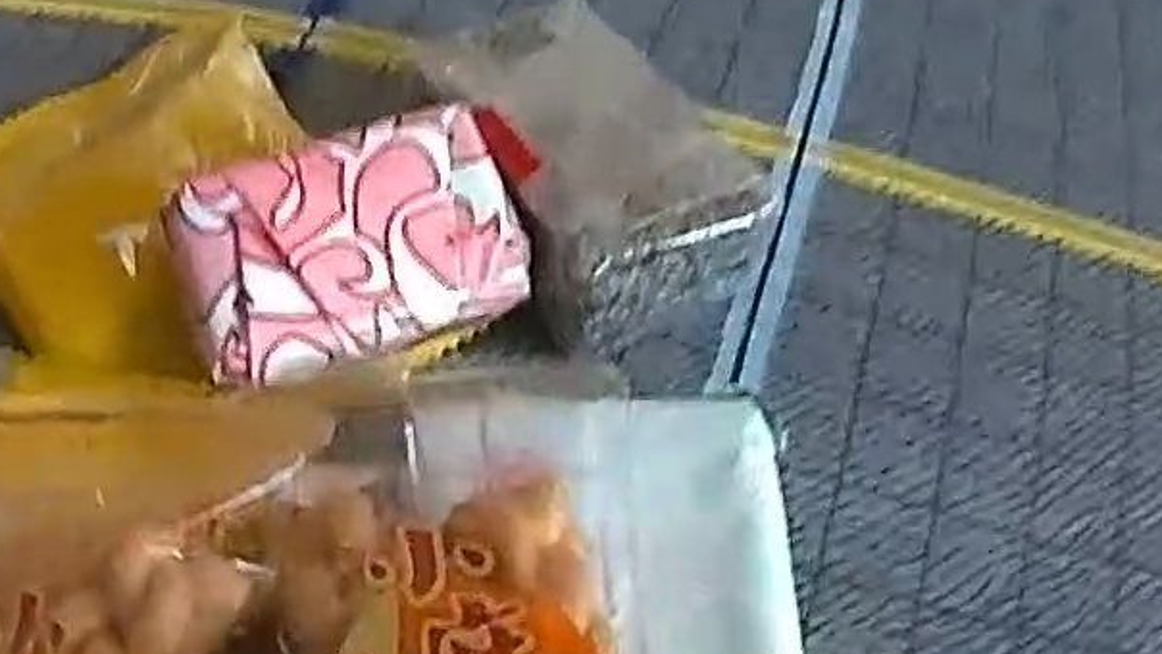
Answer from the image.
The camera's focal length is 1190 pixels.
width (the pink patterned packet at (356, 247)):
3.3 centimetres
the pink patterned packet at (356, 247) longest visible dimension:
5.0 centimetres
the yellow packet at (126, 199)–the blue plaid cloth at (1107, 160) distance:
18.9 centimetres
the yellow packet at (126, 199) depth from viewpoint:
18.5 centimetres
